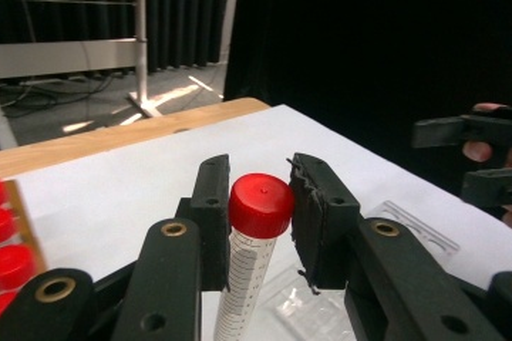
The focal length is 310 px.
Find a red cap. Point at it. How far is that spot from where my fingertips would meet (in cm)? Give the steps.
Where the fingertips would meet: pixel (258, 191), depth ≈ 11.4 cm
Red cap: pixel (262, 199), depth ≈ 8.6 cm
Ahead = object depth - fingertip depth = 8.6 - 11.4 = -2.8 cm
Right of the fingertips ≈ -0.1 cm
Down from the fingertips ≈ 0.1 cm
Distance = √(ahead² + right² + down²) = √((-2.8)² + (-0.1)² + 0.1²) = 2.8 cm
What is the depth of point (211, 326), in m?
0.267
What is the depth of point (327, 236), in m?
0.075
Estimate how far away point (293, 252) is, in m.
0.350
